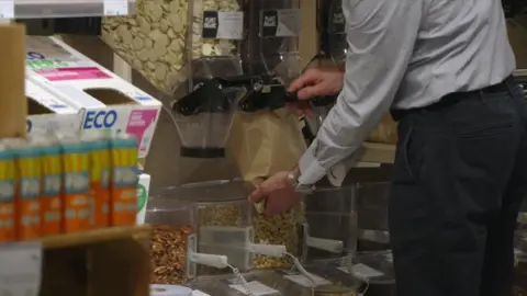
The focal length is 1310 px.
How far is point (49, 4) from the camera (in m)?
2.439
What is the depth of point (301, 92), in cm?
302.4
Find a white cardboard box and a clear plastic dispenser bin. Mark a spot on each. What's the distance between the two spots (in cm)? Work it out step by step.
White cardboard box: at (92, 90), depth ≈ 255.4 cm
Clear plastic dispenser bin: at (217, 220), depth ≈ 301.8 cm
Offset across the image ≈ 36.1 cm
Depth offset = 301.8 - 255.4 = 46.4 cm
Total distance = √(offset across the image² + depth offset²) = √(36.1² + 46.4²) = 58.8 cm
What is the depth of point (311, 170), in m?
2.813
